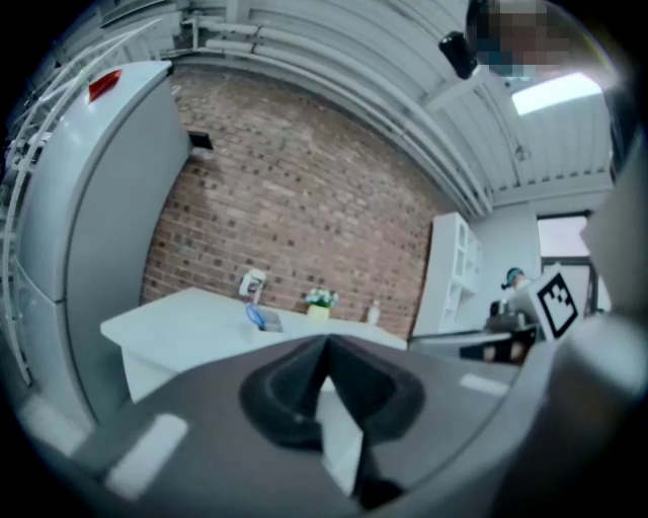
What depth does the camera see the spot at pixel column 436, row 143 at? 42.6 inches
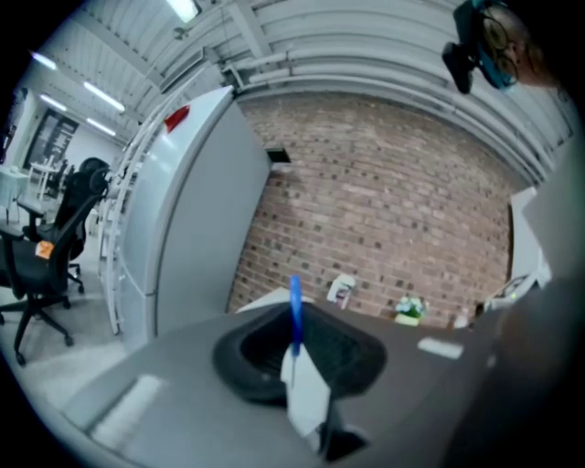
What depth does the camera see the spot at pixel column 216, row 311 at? 27.4 inches
